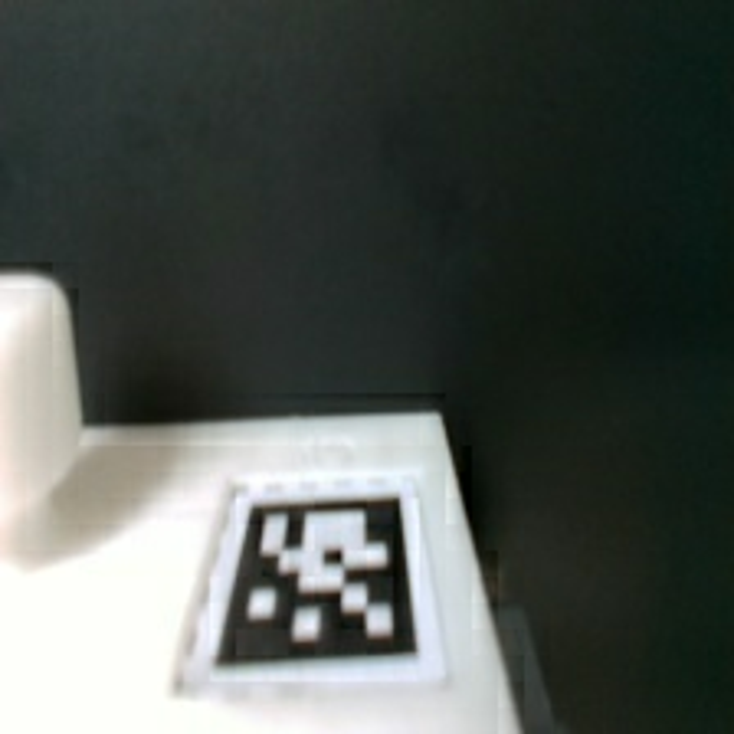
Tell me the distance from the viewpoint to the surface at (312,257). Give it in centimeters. 8.1
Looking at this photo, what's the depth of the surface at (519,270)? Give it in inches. 3.2
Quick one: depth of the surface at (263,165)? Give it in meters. 0.078
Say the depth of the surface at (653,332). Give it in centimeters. 8.4
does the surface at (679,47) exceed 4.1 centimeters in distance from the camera yep
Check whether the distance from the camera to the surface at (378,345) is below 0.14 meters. yep
